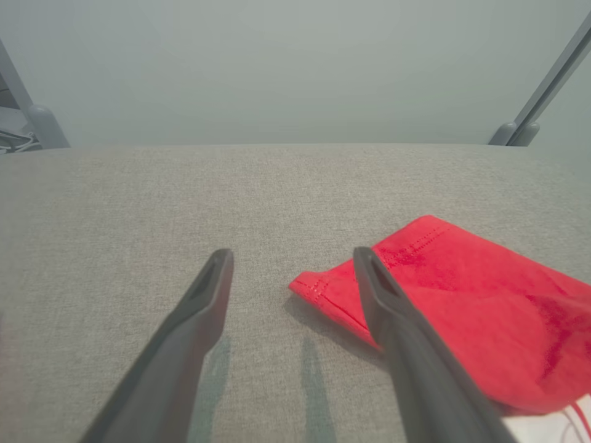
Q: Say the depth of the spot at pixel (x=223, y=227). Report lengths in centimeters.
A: 22.2 cm
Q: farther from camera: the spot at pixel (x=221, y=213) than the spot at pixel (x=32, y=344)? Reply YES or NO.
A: YES
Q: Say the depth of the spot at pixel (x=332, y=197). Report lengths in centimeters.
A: 25.7 cm
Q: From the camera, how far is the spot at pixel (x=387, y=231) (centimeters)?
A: 23.4 cm
